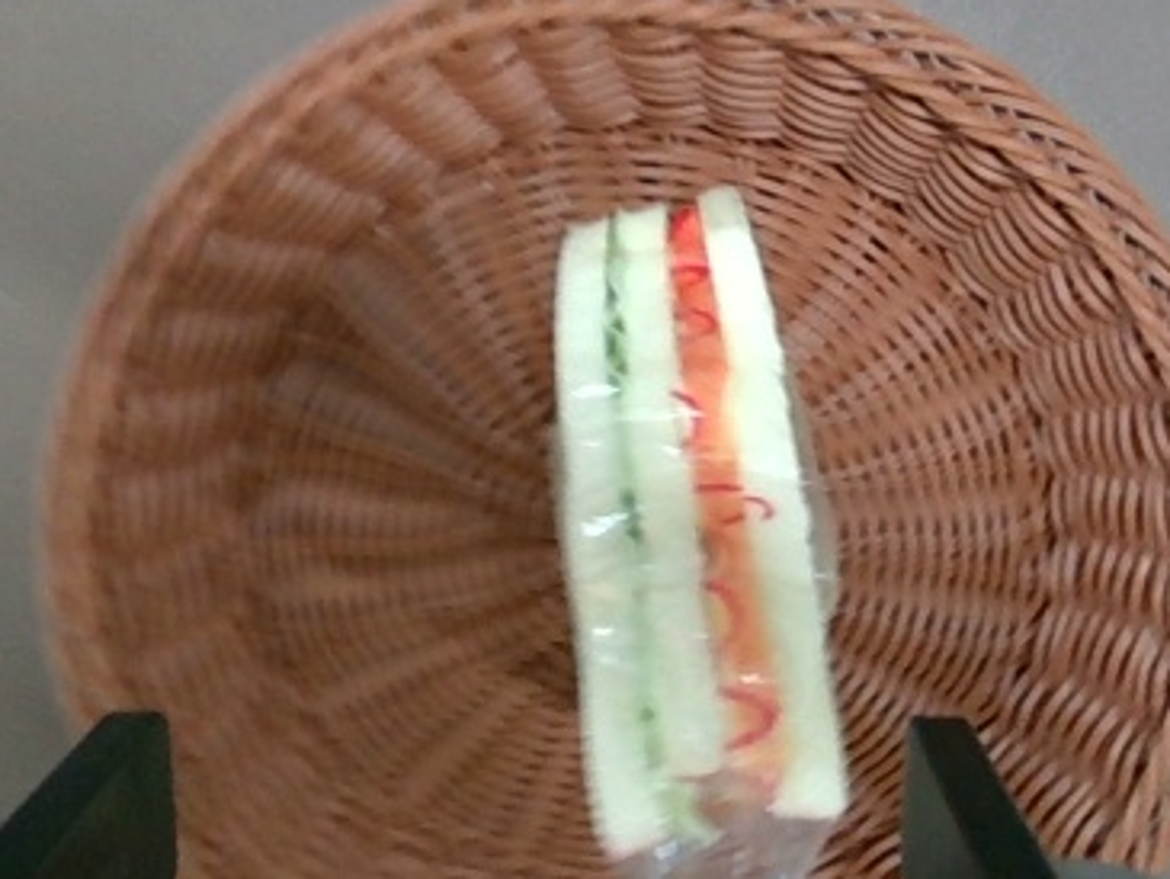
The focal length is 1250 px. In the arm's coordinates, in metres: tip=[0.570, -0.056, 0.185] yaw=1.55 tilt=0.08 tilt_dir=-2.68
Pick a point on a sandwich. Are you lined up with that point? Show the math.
Sandwich: at (700, 543)
Spot straight below the gripper: (594, 555)
Gap right in the picture ≈ 0.022 m
Gap up in the picture ≈ 0.003 m
Picture right, in the arm's axes = (cos(yaw), sin(yaw)) = (cos(1.55), sin(1.55)) = (0.021, 1.000)
Picture up, in the arm's axes = (-sin(yaw), cos(yaw)) = (-1.000, 0.021)
Move = gap right × picture right + gap up × picture up = 0.022 × (0.021, 1.000) + 0.003 × (-1.000, 0.021) = (-0.003, 0.022) m
Target = tip + move = (0.570, -0.056) + (-0.003, 0.022) = (0.567, -0.034) m
Length of the move = √((-0.003)² + 0.022²) = 0.022 m
Lined up (within 0.02 m)? 0.022 ≥ 0.02, so no
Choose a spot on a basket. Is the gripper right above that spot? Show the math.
Basket: at (280, 482)
Spot straight below the gripper: (594, 555)
Gap right in the picture ≈ -0.093 m
Gap up in the picture ≈ -0.003 m
Picture right, in the arm's axes = (cos(yaw), sin(yaw)) = (cos(1.55), sin(1.55)) = (0.021, 1.000)
Picture up, in the arm's axes = (-sin(yaw), cos(yaw)) = (-1.000, 0.021)
Move = gap right × picture right + gap up × picture up = -0.093 × (0.021, 1.000) + (-0.003) × (-1.000, 0.021) = (0.001, -0.093) m
Target = tip + move = (0.570, -0.056) + (0.001, -0.093) = (0.571, -0.149) m
Length of the move = √(0.001² + (-0.093)²) = 0.093 m
Lined up (within 0.02 m)? 0.093 ≥ 0.02, so no
